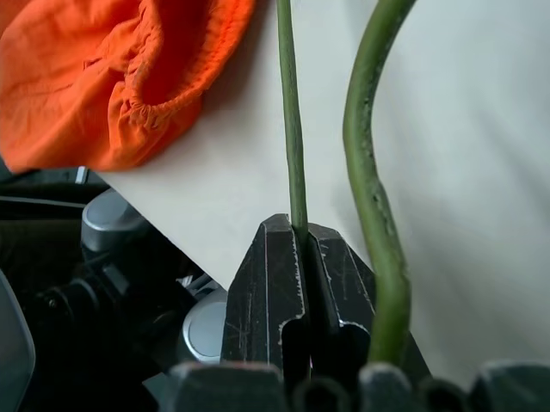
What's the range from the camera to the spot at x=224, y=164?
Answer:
That's 165 mm.
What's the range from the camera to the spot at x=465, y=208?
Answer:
That's 113 mm.
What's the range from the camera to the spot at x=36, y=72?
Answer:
That's 228 mm.
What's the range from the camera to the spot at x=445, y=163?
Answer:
That's 116 mm.
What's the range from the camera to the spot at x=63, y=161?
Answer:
That's 225 mm.
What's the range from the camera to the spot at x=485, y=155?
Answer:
That's 110 mm.
